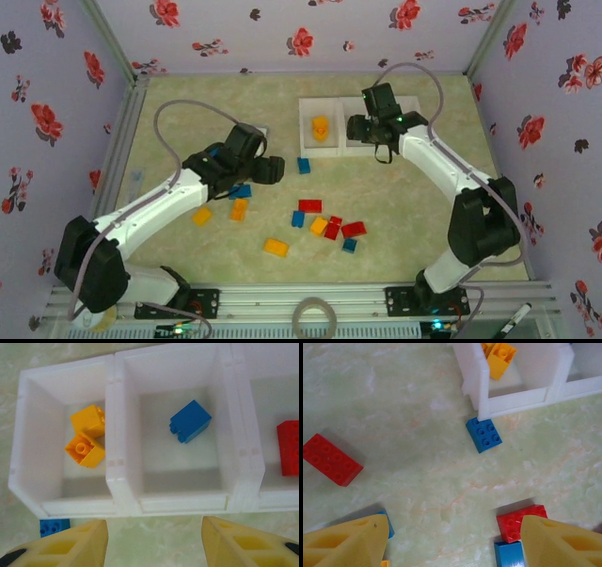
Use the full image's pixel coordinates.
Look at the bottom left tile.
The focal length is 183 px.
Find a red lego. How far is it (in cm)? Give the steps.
Location: (287, 448)
Endpoints: (287, 420), (287, 476)
Size in pixels = 476 − 420 = 56 px
Physical size ≈ 6.4 cm
Distance = focal length × physical size ÷ size in pixels = 183 × 6.4 ÷ 56 = 20.9 cm
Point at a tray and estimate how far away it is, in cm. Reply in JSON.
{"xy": [112, 478], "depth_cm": 17.4}
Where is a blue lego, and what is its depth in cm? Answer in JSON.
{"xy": [190, 421], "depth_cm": 21.7}
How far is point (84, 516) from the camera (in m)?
0.219
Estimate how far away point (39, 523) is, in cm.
26.2
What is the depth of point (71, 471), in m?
0.265
